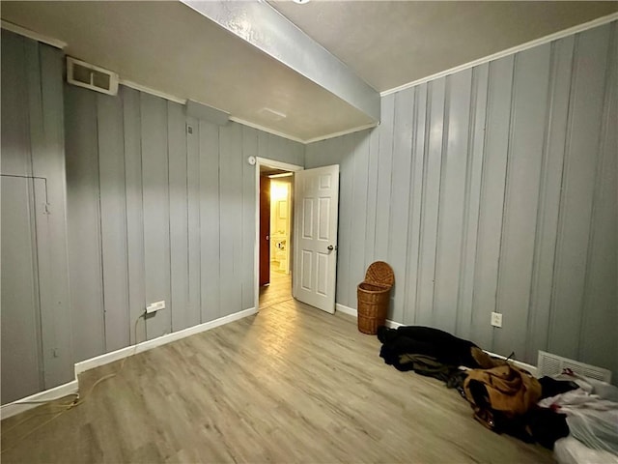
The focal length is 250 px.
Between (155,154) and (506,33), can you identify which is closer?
(506,33)

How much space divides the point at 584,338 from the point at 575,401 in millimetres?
631

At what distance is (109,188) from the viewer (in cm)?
214

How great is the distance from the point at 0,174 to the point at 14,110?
41 cm

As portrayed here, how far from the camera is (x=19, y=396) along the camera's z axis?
163 centimetres

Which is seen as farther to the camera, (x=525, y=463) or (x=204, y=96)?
(x=204, y=96)

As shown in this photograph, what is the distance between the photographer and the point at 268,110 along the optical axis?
2.70m

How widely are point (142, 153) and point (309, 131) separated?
1975 millimetres

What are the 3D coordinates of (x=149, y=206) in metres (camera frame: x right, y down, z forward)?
(-1.51, -0.24, 2.37)

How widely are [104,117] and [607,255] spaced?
3967mm

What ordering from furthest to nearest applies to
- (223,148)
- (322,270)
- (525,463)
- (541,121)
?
1. (322,270)
2. (223,148)
3. (541,121)
4. (525,463)

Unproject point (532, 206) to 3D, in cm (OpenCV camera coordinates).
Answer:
(182, -21, 204)

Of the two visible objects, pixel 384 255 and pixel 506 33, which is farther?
pixel 384 255

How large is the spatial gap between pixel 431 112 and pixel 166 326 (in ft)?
11.3

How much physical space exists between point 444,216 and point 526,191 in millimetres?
642

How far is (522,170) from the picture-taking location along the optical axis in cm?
207

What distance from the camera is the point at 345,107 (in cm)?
253

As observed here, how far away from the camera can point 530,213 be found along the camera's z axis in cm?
205

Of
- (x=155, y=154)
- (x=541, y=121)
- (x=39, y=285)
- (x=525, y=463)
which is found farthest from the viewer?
(x=155, y=154)

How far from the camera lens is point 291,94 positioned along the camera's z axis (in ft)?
7.52

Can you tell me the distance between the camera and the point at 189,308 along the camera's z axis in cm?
270

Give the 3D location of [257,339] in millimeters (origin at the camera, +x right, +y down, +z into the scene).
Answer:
(-542, 1130, 2633)

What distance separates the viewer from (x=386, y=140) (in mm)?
2896
